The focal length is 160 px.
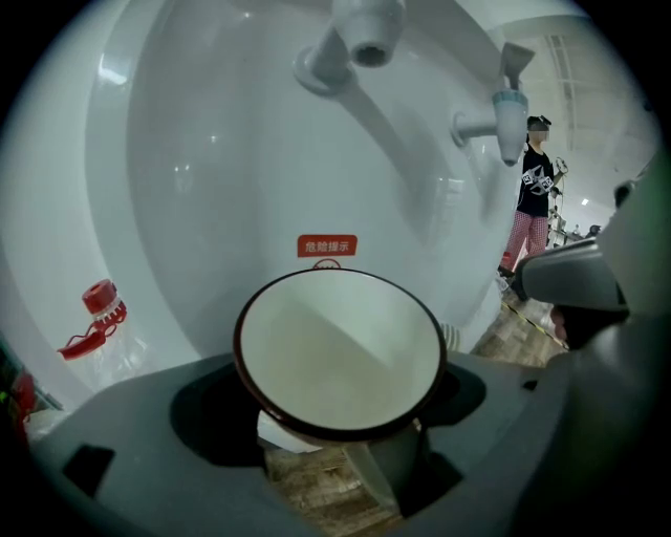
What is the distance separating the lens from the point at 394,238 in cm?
9.5

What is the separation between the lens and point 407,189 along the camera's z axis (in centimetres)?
8.3

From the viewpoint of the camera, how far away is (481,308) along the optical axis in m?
0.16

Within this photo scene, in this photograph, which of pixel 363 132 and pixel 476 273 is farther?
pixel 476 273

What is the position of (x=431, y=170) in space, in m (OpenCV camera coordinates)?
(0.061, -0.063, 0.082)

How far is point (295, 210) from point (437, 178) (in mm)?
95

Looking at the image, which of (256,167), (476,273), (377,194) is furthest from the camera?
(476,273)

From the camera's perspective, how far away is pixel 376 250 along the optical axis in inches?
3.72

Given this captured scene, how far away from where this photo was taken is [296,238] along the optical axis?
3.02 inches

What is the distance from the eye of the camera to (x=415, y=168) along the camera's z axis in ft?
0.26

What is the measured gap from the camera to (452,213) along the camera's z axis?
10.4 centimetres

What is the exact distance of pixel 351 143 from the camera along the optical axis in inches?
2.45

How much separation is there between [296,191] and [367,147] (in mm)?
41

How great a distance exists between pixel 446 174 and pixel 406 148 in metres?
0.04

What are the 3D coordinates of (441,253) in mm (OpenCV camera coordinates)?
(90, -13, 119)

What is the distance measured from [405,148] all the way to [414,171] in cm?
1.5

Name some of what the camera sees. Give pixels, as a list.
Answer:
- white plastic tap (367, 20)

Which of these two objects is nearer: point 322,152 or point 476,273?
point 322,152
